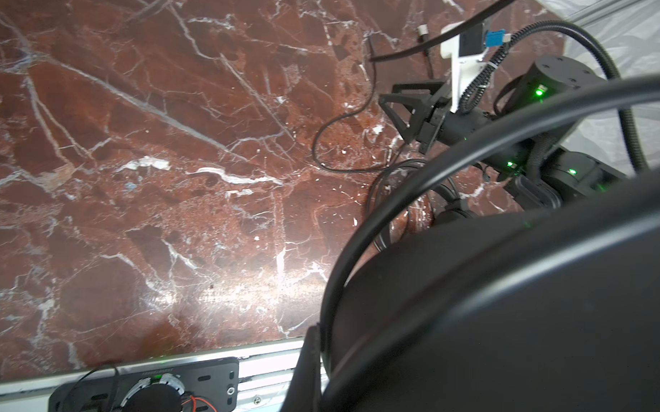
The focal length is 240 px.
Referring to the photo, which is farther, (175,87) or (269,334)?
(269,334)

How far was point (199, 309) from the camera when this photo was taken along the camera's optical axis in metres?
0.33

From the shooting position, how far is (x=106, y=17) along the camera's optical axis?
0.900 ft

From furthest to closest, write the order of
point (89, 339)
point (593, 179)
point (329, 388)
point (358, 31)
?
point (358, 31), point (89, 339), point (593, 179), point (329, 388)

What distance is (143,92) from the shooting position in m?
0.29

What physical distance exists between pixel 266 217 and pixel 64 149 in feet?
0.77

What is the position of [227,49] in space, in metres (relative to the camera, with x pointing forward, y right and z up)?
(0.325, -0.138, 0.199)

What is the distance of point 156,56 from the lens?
0.967ft

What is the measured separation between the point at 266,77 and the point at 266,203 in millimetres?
171

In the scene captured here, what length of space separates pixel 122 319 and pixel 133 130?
0.719 ft

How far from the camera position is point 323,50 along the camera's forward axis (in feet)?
1.24

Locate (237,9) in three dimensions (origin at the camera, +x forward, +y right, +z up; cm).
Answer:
(32.6, -12.6, 25.1)

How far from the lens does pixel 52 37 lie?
25.8 cm

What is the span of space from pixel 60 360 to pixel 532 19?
1042 mm

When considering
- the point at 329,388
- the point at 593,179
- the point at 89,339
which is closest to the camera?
the point at 329,388

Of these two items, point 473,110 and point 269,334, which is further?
point 269,334

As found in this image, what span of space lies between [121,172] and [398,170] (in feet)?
1.35

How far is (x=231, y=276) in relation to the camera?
0.35 metres

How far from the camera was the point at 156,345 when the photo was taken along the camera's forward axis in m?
0.32

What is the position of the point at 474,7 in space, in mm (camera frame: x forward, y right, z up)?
(500, 302, 389)

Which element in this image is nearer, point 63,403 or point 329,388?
point 329,388

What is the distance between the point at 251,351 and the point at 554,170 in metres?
0.46

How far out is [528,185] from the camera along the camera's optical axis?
281 millimetres
